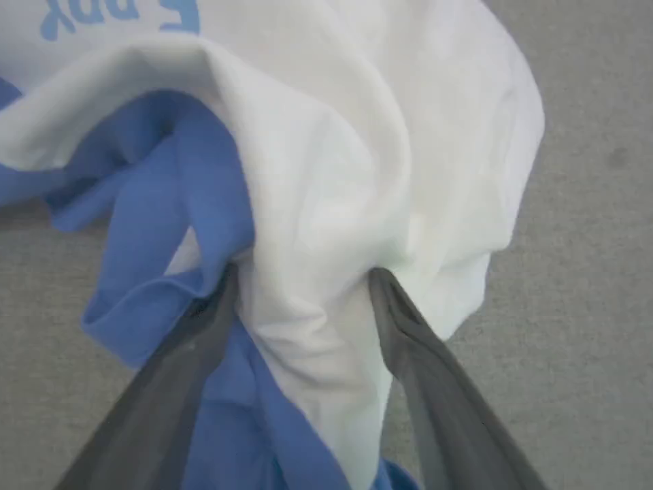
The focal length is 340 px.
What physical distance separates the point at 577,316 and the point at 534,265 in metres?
0.03

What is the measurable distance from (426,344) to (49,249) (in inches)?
4.92

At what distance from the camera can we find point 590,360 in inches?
6.46

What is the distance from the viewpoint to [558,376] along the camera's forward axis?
6.31 inches

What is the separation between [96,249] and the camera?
110mm

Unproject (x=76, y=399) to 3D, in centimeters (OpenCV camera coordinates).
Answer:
(-8.5, 5.3, 10.5)

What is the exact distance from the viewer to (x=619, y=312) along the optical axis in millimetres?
170

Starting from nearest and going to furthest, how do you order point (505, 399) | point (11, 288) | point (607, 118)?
point (11, 288) → point (505, 399) → point (607, 118)

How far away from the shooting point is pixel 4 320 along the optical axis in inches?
3.98

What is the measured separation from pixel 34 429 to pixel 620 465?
0.793ft

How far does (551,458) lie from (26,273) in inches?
8.85

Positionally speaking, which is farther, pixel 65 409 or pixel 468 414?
pixel 65 409

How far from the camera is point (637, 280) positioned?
0.17 m

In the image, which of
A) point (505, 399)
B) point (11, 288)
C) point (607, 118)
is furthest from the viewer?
point (607, 118)

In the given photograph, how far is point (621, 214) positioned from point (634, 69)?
0.08 m

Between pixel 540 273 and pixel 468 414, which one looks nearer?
pixel 468 414

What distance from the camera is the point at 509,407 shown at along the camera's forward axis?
0.15 m

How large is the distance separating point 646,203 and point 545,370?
0.330ft

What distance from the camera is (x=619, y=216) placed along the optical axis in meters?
0.17

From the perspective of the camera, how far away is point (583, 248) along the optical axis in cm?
17.0

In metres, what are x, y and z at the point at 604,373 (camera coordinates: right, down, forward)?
(0.128, 0.060, 0.165)

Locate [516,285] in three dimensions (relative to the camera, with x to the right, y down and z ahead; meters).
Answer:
(0.086, 0.019, 0.162)

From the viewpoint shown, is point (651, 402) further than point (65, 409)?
Yes
